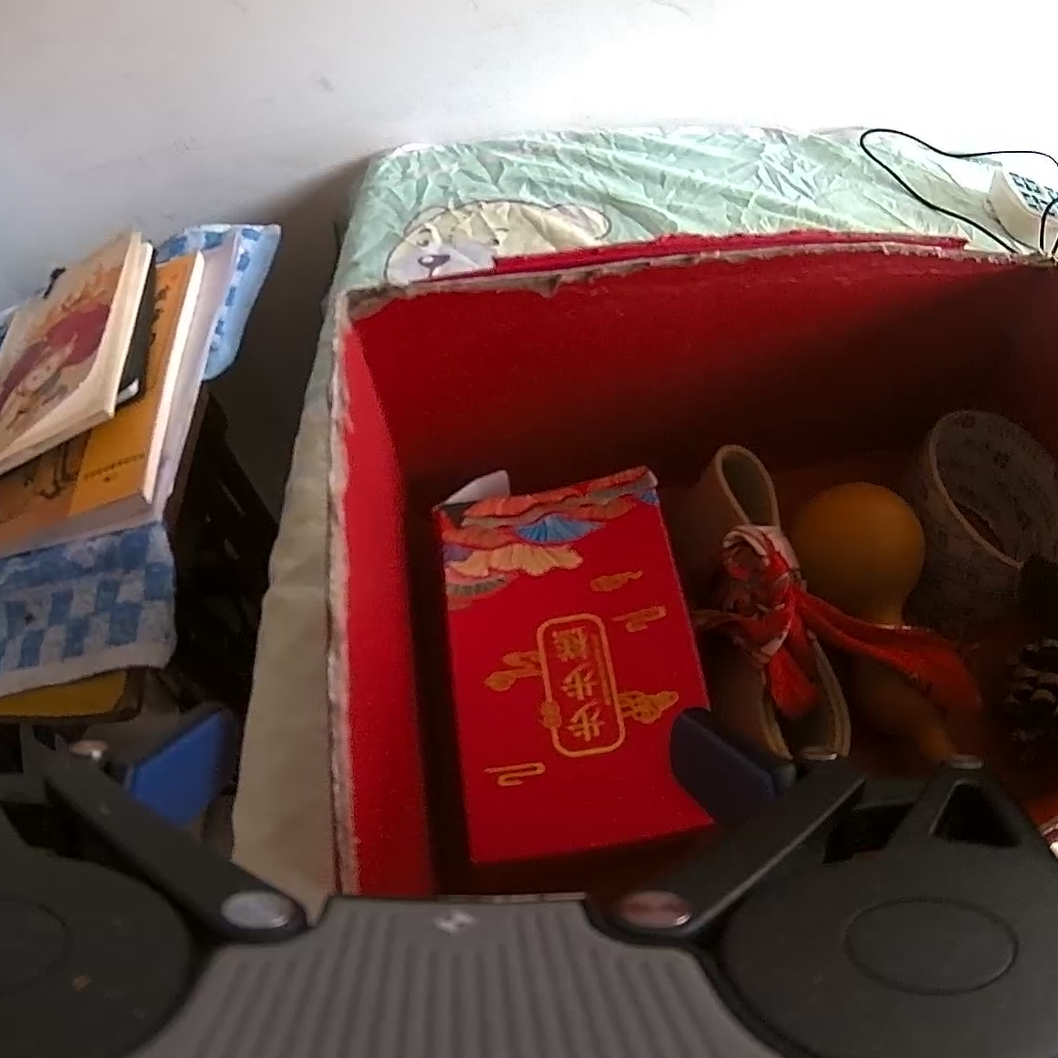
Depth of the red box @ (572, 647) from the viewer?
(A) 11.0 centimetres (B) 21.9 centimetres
(B) 21.9 centimetres
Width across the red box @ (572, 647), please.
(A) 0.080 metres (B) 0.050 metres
(A) 0.080 metres
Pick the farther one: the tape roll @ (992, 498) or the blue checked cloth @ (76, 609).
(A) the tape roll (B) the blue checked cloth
(B) the blue checked cloth
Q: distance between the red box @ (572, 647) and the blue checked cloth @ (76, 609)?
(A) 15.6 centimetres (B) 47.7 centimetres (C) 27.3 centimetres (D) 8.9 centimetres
(C) 27.3 centimetres
